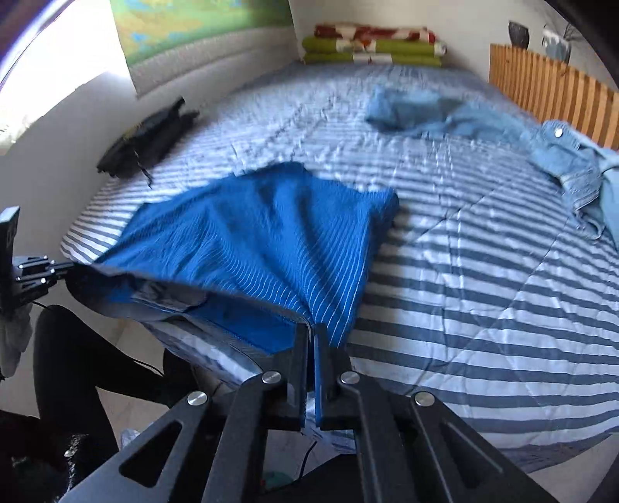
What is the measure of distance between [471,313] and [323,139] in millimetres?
334

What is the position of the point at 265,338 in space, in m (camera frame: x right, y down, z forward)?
(-0.029, 0.045, 0.148)

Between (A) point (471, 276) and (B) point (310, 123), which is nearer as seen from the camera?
(A) point (471, 276)

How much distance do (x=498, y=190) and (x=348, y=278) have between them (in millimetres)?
253

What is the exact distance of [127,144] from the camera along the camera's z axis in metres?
0.40

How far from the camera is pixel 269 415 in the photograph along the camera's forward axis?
0.208 feet

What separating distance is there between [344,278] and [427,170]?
0.21 meters

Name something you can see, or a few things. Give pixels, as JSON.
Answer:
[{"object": "slatted wooden rail", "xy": [549, 92]}, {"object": "denim garment", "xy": [572, 163]}]

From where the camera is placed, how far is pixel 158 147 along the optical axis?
45.9 centimetres

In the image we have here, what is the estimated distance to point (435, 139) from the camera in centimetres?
30.1

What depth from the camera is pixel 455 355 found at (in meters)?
0.14

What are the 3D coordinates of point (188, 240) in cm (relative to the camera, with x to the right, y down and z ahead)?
(-11.8, -2.8, 20.6)

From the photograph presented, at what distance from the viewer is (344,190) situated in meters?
0.24

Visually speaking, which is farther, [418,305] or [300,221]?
[300,221]

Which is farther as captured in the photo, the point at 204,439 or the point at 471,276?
the point at 471,276

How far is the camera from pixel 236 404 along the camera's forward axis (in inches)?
2.42

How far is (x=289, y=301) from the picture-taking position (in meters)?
0.15

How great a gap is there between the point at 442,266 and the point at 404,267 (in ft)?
0.12
